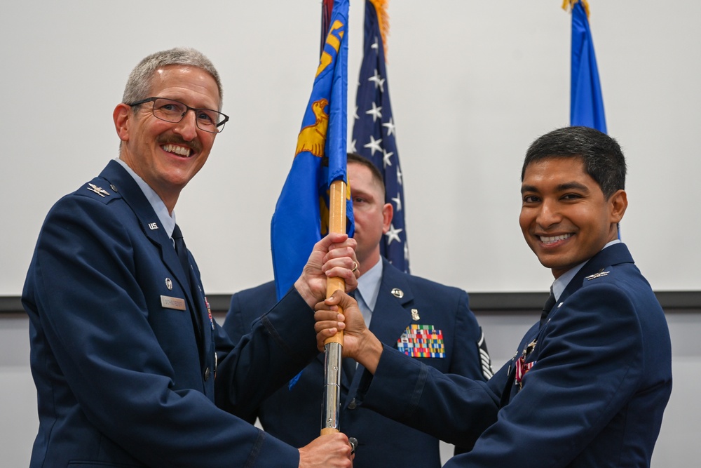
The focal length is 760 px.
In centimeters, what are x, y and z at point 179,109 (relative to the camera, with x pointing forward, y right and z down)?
(240, -54, -39)

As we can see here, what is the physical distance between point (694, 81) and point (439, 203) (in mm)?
1666

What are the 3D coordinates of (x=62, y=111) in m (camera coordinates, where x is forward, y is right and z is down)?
(4.45, -1.69, -0.72)

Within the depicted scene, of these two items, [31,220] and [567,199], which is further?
[31,220]

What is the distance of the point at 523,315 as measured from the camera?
431 centimetres

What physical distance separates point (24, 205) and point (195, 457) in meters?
2.92

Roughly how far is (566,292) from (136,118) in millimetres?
1453

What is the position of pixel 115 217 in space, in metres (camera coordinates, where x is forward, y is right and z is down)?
(2.08, -0.65, -0.05)

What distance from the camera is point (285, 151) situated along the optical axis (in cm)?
450

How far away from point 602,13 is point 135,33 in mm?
2829

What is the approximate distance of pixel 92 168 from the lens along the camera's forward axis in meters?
4.43

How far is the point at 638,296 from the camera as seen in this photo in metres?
2.12

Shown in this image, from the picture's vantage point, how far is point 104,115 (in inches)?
176

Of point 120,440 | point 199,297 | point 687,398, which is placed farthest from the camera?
point 687,398

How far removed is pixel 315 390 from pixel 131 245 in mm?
1091

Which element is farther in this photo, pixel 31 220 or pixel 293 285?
pixel 31 220

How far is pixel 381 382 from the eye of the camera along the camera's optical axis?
2.46 metres

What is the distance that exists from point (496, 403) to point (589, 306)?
678mm

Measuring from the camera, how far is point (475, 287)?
440cm

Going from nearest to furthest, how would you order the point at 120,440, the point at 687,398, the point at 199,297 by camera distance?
1. the point at 120,440
2. the point at 199,297
3. the point at 687,398

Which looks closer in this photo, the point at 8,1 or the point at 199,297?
the point at 199,297

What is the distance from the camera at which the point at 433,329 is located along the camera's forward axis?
3107 mm

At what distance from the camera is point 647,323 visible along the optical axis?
2082mm
